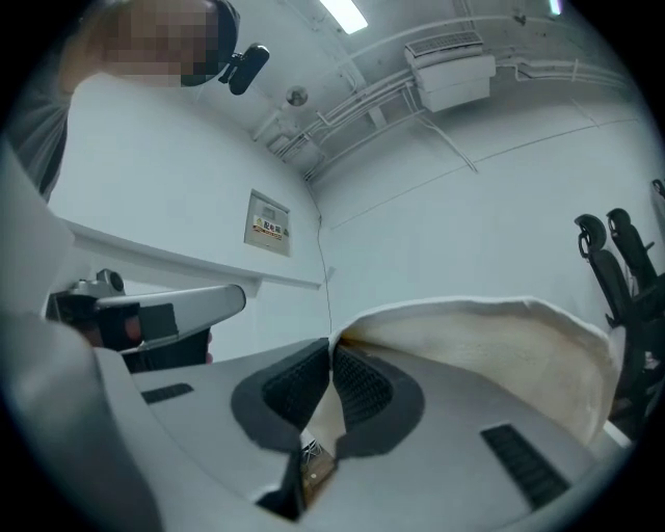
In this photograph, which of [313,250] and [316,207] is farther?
[316,207]

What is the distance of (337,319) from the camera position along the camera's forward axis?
57.31 inches

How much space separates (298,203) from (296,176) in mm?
466

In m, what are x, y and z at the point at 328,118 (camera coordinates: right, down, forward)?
(-0.035, -1.548, 1.305)

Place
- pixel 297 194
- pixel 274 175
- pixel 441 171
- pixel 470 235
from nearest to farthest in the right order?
1. pixel 470 235
2. pixel 441 171
3. pixel 274 175
4. pixel 297 194

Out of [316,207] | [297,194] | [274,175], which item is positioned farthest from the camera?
[316,207]

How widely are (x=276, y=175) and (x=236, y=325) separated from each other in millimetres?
1472

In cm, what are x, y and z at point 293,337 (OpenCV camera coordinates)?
(-29.5, 55.1, 111.9)

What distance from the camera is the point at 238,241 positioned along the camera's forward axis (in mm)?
931

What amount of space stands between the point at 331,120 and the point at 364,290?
179.3 cm

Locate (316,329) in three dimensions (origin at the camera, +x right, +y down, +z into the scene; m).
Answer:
(-0.140, 0.573, 1.324)

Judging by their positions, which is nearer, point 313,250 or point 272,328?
point 272,328

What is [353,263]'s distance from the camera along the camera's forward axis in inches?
58.48

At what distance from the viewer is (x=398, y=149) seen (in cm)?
141.0

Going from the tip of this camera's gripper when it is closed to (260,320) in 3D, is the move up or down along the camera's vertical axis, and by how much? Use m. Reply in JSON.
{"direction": "down", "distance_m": 0.327}

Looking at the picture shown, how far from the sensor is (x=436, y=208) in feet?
3.69

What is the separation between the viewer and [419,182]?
4.083ft

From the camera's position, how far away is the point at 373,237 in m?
1.42

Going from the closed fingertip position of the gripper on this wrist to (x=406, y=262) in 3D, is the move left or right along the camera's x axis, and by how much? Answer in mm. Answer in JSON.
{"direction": "right", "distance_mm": 612}

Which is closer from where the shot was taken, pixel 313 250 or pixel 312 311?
pixel 312 311

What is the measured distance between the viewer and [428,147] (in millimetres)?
1220

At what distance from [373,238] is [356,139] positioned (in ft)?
4.57

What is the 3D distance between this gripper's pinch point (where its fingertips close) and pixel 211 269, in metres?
1.04

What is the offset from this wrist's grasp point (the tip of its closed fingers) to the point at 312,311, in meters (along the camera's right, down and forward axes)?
(-0.172, 0.360, 1.260)

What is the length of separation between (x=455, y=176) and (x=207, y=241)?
1.93 metres

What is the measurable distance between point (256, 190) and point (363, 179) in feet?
3.69

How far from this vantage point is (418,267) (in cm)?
114.4
